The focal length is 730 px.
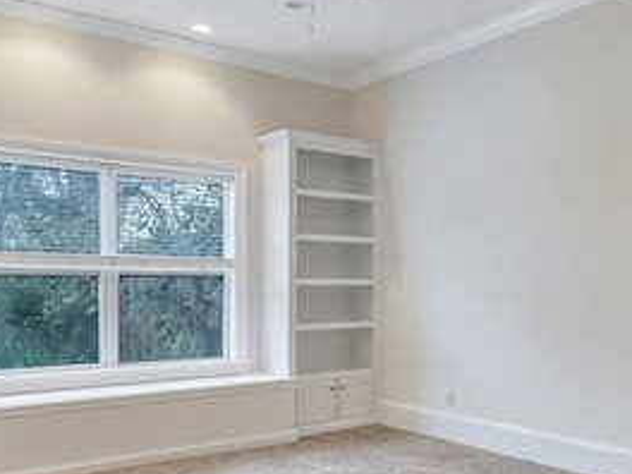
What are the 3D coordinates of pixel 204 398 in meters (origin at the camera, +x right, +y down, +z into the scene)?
(-0.73, 1.14, 5.35)

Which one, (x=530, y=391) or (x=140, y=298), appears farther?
(x=140, y=298)

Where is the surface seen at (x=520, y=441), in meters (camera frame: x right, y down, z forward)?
(1.38, 1.39, 4.67)

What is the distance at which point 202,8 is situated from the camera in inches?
202

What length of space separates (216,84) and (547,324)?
3.17 metres

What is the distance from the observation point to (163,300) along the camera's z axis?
5.81m

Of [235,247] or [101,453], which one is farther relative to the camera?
[235,247]

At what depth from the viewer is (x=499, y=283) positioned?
16.2ft

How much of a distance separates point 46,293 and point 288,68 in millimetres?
2516

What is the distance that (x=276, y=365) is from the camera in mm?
5906

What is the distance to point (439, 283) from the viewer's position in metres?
5.51

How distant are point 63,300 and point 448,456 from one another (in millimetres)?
2822

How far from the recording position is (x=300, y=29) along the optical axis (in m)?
5.45

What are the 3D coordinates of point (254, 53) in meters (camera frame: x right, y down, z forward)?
(-0.42, -1.42, 6.08)

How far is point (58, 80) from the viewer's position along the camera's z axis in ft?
17.9

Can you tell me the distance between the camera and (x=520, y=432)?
4.68 metres

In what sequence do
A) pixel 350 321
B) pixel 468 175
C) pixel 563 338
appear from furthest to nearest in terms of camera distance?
pixel 350 321 > pixel 468 175 > pixel 563 338

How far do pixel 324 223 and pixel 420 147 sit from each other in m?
1.10

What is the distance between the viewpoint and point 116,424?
5054mm

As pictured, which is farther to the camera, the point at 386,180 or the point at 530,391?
the point at 386,180

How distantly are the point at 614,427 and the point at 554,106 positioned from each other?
81.5 inches

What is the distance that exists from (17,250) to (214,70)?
192 centimetres

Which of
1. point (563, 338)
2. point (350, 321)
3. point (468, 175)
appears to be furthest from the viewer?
point (350, 321)
